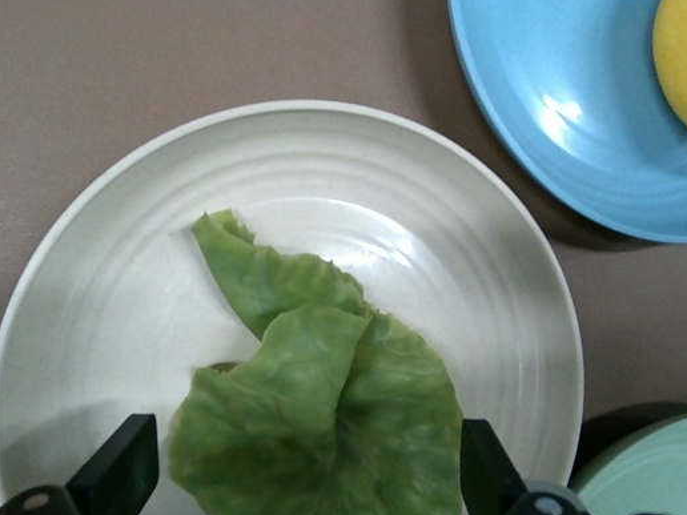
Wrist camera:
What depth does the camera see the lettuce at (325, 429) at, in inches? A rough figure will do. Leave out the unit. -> 7
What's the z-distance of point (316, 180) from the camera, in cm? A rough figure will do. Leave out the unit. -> 18
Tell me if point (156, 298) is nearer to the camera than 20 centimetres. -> yes
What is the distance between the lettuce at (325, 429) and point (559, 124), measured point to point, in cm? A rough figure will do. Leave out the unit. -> 15
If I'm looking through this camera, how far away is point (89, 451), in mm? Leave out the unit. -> 163
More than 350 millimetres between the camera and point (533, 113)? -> no
